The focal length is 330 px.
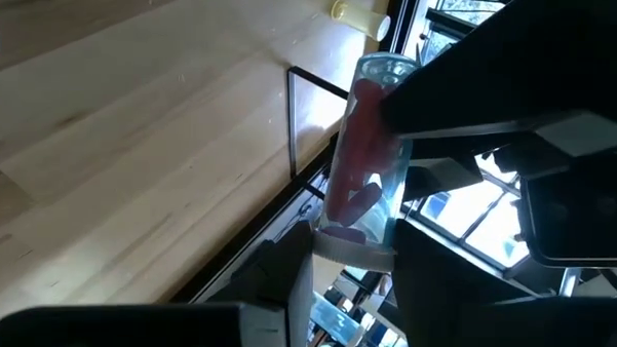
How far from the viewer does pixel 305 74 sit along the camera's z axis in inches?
13.94

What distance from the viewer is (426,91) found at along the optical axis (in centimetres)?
9.1

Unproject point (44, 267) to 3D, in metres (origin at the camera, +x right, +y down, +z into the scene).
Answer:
(-0.186, 0.066, 0.238)

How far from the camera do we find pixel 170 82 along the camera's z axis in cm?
24.5

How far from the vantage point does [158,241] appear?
0.33 m

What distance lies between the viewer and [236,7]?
0.26 metres

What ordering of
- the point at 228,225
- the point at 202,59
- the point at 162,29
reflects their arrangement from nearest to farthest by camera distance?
the point at 162,29, the point at 202,59, the point at 228,225

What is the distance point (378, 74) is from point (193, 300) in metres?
0.41

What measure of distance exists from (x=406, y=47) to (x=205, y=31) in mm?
423

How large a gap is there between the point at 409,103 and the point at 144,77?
0.641 feet

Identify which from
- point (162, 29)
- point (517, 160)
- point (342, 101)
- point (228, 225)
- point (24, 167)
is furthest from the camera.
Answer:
point (342, 101)

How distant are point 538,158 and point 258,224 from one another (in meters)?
0.40

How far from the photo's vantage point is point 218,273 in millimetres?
448

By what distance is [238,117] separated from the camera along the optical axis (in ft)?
1.09

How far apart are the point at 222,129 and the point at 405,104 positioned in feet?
0.83

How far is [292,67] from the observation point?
361 mm

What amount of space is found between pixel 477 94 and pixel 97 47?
202 millimetres

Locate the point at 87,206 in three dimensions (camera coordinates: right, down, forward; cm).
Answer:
(-15.8, 2.4, 24.1)

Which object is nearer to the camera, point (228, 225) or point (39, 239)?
point (39, 239)

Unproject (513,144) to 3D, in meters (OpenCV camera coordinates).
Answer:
(0.081, -0.011, 0.127)

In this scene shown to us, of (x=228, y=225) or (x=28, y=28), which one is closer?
(x=28, y=28)

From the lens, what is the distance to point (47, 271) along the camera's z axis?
0.24 meters
